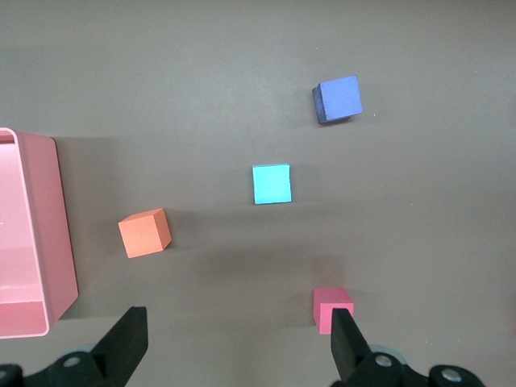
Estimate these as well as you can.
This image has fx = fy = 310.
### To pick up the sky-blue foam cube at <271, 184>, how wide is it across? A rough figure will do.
About 6 cm.

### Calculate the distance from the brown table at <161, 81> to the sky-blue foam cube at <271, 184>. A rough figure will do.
About 25 cm.

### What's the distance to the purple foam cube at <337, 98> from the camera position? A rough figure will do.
It's about 48 cm away.

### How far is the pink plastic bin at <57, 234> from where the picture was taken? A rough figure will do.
Estimated at 52 cm.

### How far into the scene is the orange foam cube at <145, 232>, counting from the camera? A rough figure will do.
Somewhere near 51 cm.

